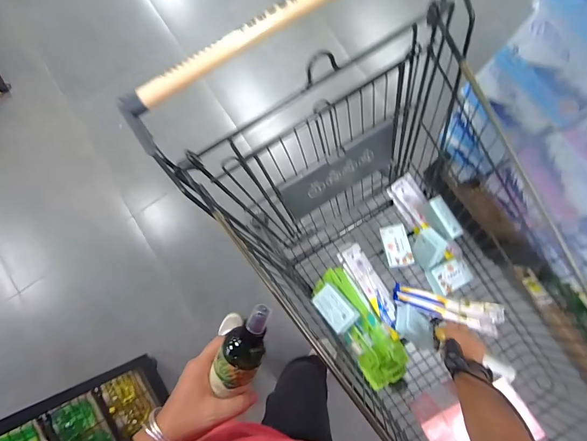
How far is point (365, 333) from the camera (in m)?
0.729
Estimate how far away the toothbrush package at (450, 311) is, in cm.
74.3
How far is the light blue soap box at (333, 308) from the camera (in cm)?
74.6
